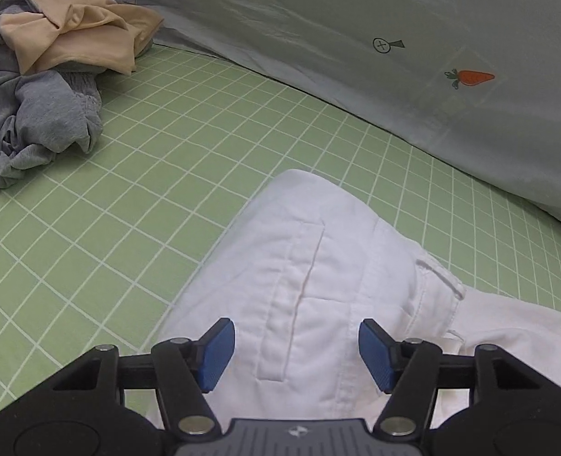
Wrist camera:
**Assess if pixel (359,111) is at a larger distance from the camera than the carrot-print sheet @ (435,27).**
Yep

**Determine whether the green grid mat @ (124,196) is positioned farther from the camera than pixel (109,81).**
Nope

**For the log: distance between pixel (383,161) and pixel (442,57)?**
18.6 centimeters

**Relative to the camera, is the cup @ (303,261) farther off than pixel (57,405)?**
Not in view

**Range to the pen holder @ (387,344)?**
No pen holder visible

